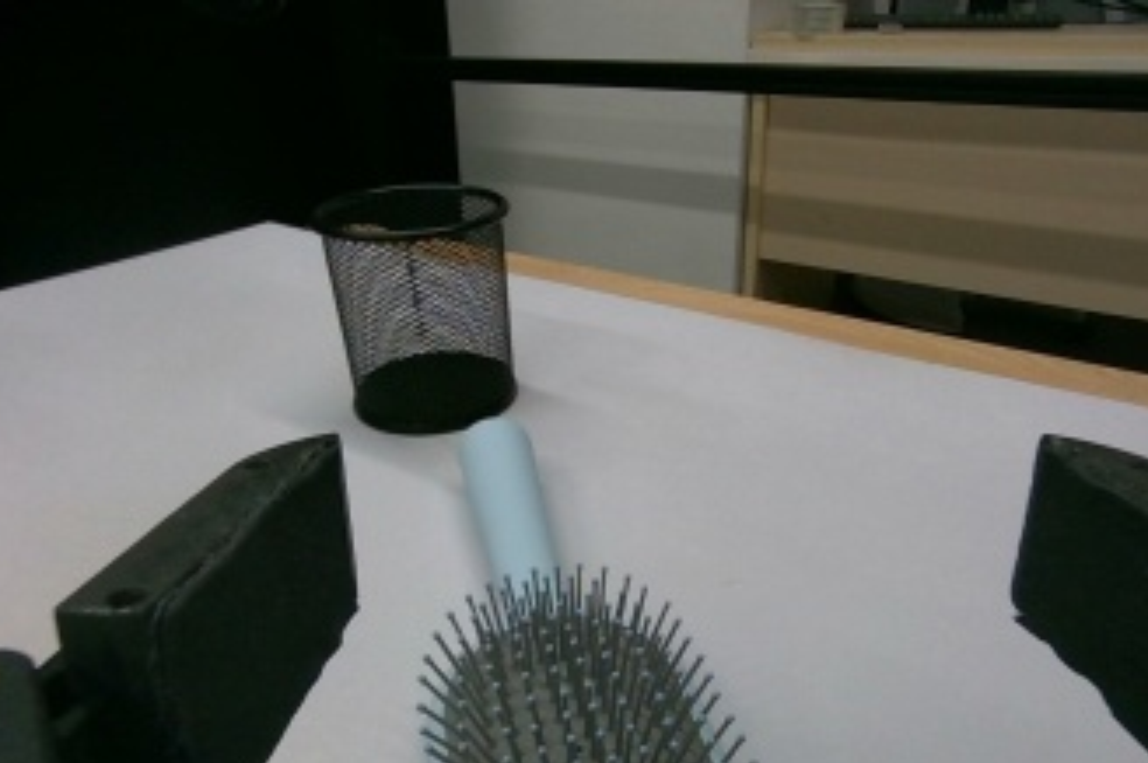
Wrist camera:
**Question:** Looking at the cup at 411,236, how wide is it?
**Answer:** approximately 7.4cm

**Question:** Estimate the distance from the camera to the cup at 411,236.
**Answer:** approximately 31.1cm

